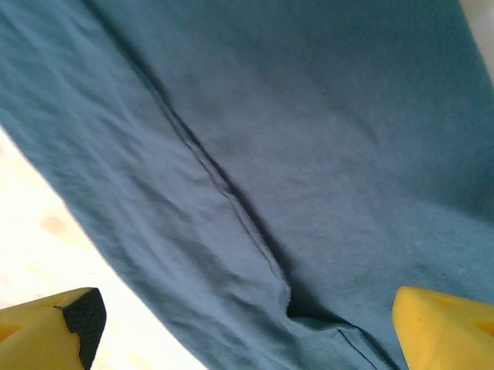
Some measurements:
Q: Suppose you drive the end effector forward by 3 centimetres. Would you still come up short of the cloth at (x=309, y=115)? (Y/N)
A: Y
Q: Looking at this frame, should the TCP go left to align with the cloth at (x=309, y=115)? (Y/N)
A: N
